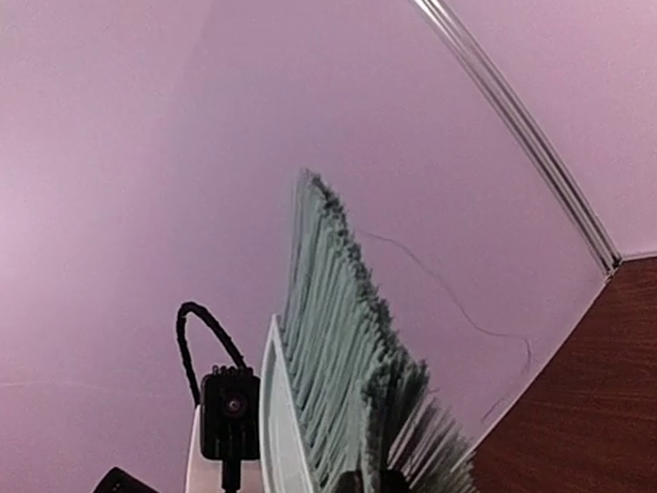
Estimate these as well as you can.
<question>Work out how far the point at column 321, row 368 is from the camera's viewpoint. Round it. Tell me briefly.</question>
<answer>About 13 cm from the camera.</answer>
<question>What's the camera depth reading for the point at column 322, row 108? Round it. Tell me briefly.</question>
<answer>About 66 cm.</answer>
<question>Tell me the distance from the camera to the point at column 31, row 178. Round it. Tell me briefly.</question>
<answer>About 53 cm from the camera.</answer>
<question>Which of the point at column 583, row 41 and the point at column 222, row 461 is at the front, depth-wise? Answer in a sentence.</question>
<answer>I'd say the point at column 222, row 461.</answer>
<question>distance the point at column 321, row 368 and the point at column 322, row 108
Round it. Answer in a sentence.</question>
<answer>The distance is about 57 cm.</answer>
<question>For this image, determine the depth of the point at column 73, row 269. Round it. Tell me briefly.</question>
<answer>About 54 cm from the camera.</answer>
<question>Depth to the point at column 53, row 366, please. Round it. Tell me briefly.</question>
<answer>Somewhere near 52 cm.</answer>
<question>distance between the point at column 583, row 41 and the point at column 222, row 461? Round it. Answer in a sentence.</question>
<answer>That's roughly 64 cm.</answer>
